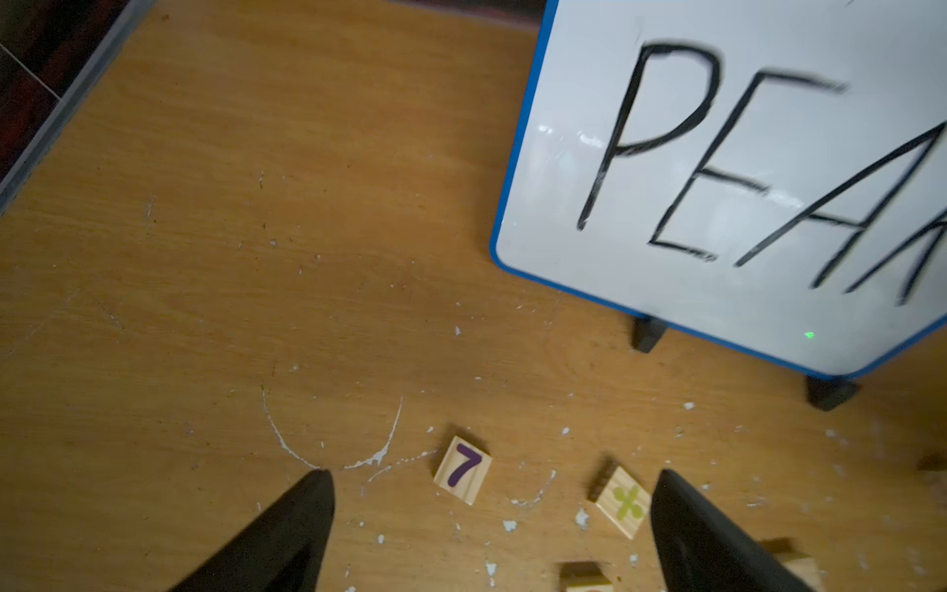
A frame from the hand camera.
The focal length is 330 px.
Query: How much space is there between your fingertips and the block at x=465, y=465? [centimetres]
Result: 13.2 centimetres
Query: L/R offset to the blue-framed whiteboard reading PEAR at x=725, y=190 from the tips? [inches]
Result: 5.8 inches to the right
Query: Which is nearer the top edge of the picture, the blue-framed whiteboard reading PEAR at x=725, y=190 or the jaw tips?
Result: the blue-framed whiteboard reading PEAR at x=725, y=190
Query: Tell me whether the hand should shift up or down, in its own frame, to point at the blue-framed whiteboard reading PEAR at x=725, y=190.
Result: up
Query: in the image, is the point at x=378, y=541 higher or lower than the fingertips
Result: lower
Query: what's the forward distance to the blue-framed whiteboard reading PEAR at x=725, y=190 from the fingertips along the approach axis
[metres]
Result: 0.142 metres
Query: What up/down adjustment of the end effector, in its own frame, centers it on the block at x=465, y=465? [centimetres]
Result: 10.2 centimetres down
